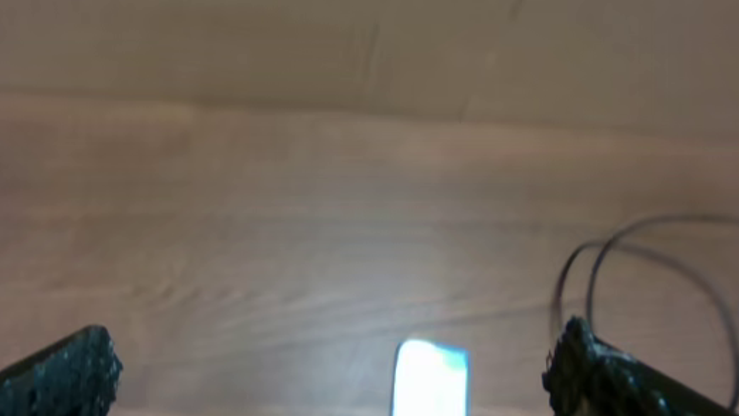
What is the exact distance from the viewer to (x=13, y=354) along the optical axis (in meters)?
0.44

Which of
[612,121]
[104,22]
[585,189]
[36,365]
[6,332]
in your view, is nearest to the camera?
[36,365]

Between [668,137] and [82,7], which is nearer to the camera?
[82,7]

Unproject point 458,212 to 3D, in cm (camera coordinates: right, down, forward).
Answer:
(11.3, 0.5, 59.8)

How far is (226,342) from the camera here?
0.48 meters

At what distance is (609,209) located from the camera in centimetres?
64.1

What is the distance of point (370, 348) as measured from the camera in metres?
0.50

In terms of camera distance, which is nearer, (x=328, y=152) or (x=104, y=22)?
(x=104, y=22)

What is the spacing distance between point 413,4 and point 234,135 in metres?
0.28

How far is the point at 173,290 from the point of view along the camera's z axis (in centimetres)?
49.3

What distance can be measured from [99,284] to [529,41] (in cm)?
56.1

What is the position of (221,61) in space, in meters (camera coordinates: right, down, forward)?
(-0.183, -0.181, 0.553)

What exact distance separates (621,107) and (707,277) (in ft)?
0.82

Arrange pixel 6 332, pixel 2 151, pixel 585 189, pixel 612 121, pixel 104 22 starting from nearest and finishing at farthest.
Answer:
1. pixel 6 332
2. pixel 104 22
3. pixel 2 151
4. pixel 585 189
5. pixel 612 121

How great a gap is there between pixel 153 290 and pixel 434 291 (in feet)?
1.03

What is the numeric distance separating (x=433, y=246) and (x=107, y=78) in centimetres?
46.6

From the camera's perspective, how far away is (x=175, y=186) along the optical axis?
21.49 inches

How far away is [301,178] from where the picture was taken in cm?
58.2

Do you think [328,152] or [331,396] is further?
[328,152]

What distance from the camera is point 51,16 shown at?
0.48 meters

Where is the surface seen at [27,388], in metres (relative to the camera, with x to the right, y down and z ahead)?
(-0.053, 0.028, 0.069)

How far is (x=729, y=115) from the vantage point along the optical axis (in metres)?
0.70

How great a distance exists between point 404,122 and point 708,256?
438 mm
